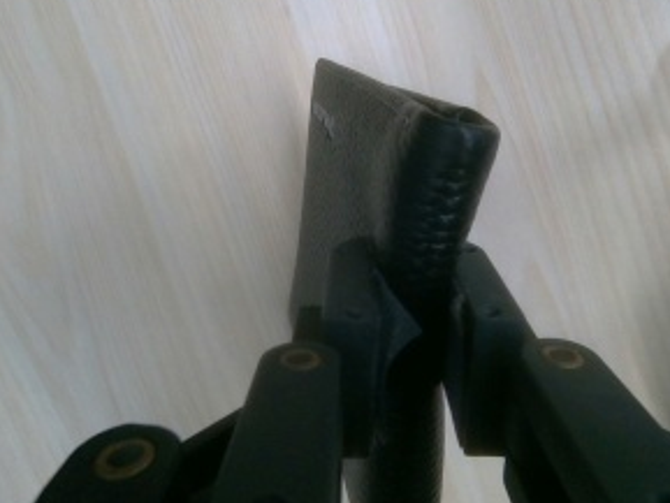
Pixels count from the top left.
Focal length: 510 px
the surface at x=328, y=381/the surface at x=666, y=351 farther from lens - The surface at x=666, y=351.
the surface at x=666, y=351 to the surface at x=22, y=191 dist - 11.2 inches.
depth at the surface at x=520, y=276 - 8.6 inches.
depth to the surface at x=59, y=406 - 8.0 inches.
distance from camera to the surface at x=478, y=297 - 3.1 inches.
